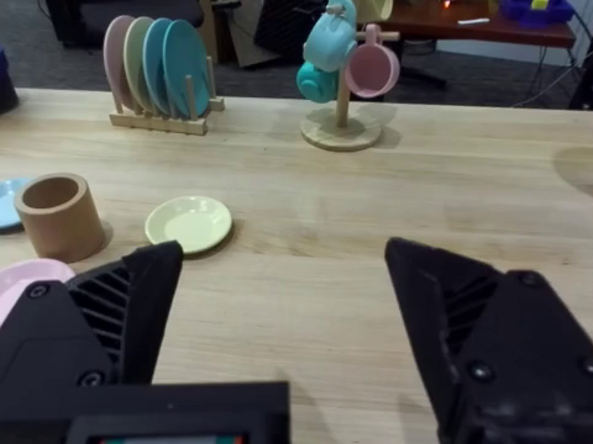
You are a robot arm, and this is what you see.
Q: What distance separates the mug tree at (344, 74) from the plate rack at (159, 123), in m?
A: 0.24 meters
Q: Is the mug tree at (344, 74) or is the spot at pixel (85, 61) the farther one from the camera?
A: the spot at pixel (85, 61)
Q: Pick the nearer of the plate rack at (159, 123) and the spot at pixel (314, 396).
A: the spot at pixel (314, 396)
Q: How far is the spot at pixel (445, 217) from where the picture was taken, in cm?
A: 45 centimeters
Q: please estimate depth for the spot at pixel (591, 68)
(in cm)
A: 175 centimeters
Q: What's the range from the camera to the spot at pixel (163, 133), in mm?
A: 562 millimeters
